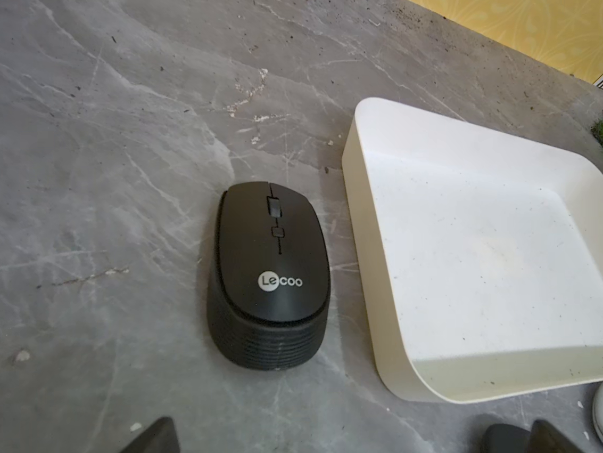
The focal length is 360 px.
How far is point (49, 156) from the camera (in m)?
0.179
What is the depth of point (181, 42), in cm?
25.7
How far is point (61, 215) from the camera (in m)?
0.168
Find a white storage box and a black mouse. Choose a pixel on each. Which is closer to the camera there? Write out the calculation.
White storage box: pixel (519, 296), depth ≈ 27.4 cm
Black mouse: pixel (267, 305), depth ≈ 15.7 cm
Comparison: 15.7 < 27.4
Closer to the camera: black mouse
